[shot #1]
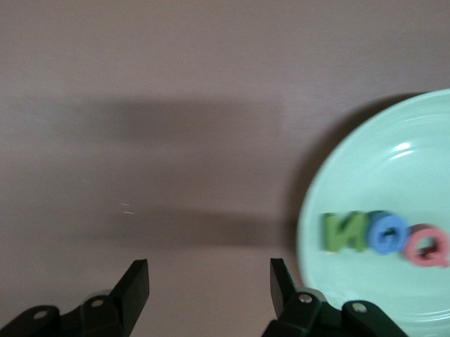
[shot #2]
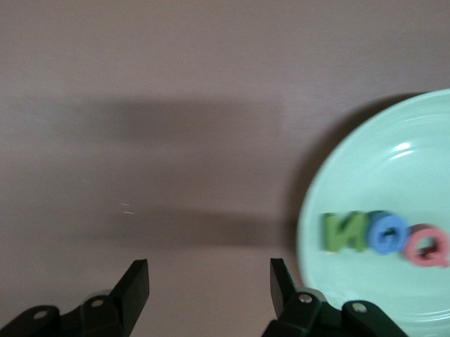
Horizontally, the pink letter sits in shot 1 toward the right.
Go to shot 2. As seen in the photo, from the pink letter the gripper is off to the left.
